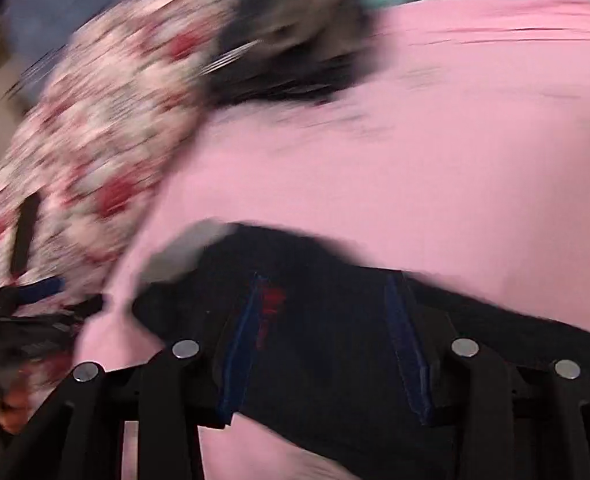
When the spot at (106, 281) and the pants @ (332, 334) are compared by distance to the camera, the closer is the pants @ (332, 334).
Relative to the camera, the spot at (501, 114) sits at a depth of thirty-one centimetres.
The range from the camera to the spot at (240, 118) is fifty-three centimetres.
